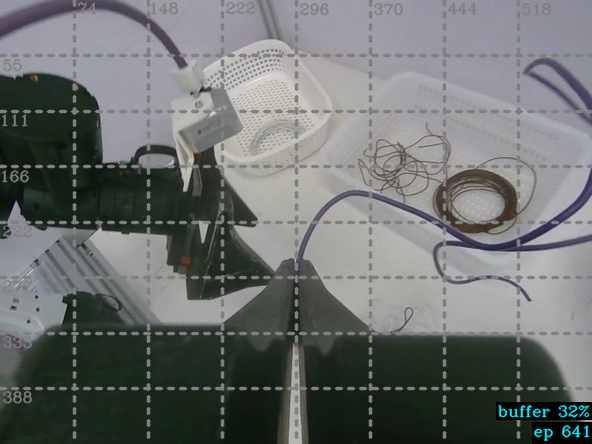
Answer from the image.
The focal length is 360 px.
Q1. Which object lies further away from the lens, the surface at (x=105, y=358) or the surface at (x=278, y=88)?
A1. surface at (x=278, y=88)

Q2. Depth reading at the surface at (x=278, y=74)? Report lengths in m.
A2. 0.904

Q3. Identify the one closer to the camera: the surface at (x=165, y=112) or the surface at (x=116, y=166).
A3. surface at (x=116, y=166)

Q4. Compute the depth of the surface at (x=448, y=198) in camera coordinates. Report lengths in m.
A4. 0.626

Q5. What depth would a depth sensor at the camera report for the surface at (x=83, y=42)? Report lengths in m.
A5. 0.656

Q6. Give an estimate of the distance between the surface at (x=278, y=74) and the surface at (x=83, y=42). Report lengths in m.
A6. 0.426

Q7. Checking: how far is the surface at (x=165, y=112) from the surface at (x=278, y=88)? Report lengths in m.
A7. 0.279

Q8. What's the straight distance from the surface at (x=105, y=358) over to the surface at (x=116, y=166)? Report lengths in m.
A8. 0.288

